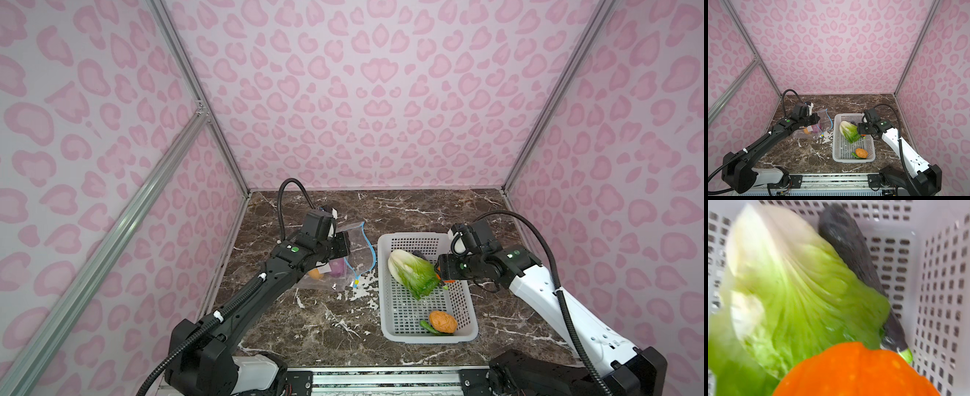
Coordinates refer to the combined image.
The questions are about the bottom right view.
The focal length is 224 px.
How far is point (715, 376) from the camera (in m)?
0.174
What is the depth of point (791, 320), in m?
0.170
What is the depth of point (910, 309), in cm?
23.9
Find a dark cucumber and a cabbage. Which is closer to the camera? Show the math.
Dark cucumber: pixel (847, 242), depth ~ 21.1 cm
Cabbage: pixel (788, 294), depth ~ 17.4 cm
Compare the depths: 17.4 < 21.1
Closer: cabbage
